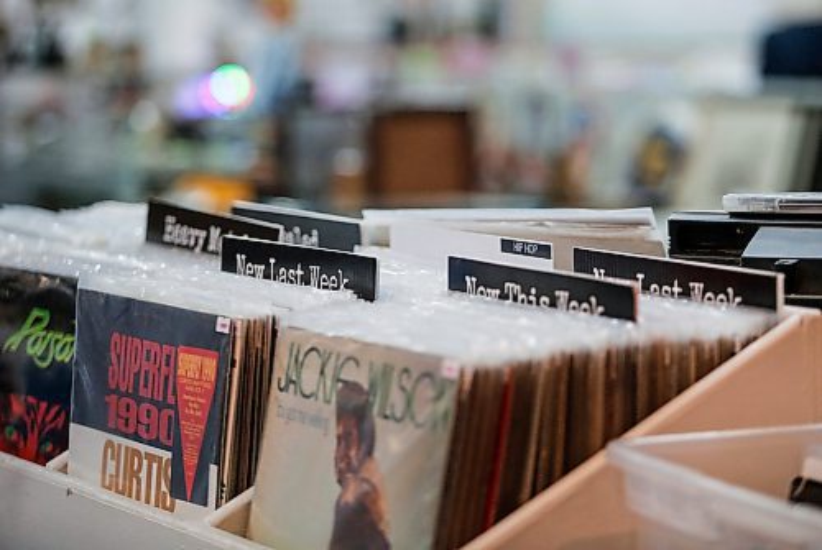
[request] Tell me the width of the record album cover near (150, 401) in the real world.
1: 0.6 meters 2: 0.3 meters
[reply] 2
